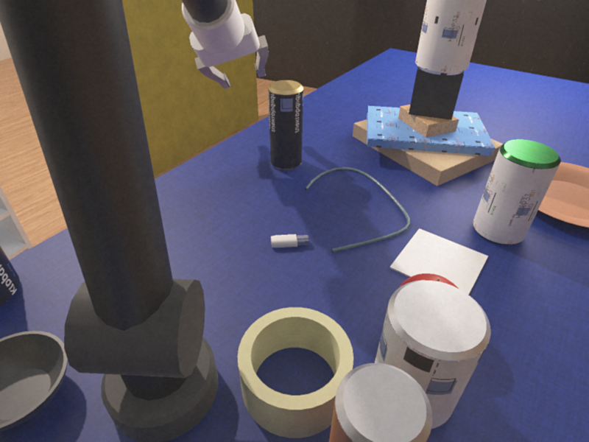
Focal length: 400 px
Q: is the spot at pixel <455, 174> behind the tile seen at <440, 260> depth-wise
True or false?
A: True.
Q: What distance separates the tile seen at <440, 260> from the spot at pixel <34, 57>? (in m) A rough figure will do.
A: 0.45 m.
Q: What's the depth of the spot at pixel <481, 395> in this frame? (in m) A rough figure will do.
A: 0.36 m.
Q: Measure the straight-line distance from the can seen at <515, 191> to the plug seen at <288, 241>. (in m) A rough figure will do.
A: 0.28 m.
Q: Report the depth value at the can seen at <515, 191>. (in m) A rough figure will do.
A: 0.47 m.
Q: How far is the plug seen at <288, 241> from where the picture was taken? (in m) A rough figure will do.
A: 0.51 m.
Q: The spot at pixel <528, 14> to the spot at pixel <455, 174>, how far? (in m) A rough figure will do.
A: 1.92 m.
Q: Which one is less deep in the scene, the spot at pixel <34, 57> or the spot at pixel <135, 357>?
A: The spot at pixel <34, 57>.
